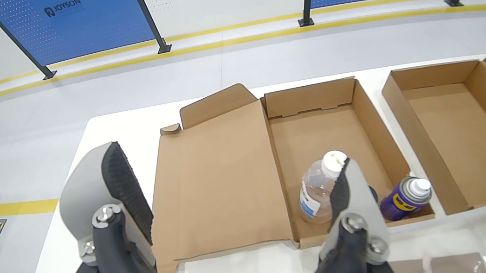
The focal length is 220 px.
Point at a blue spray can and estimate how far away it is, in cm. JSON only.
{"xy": [407, 197], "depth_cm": 31.2}
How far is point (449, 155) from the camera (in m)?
0.42
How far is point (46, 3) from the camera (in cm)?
189.9
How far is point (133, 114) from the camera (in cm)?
63.4
